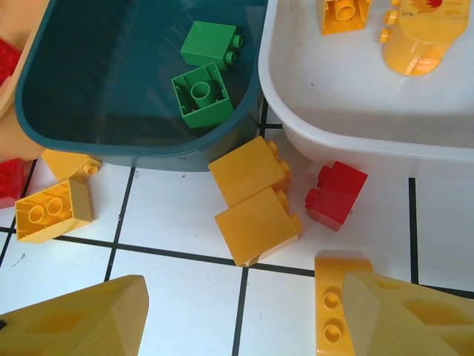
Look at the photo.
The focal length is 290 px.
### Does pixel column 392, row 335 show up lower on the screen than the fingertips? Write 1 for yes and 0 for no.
1

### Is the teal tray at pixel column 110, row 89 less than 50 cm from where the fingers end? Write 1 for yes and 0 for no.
1

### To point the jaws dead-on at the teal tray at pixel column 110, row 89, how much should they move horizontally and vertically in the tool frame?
11.4 cm to the left and 3.0 cm up

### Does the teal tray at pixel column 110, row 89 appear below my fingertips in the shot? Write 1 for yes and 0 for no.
0

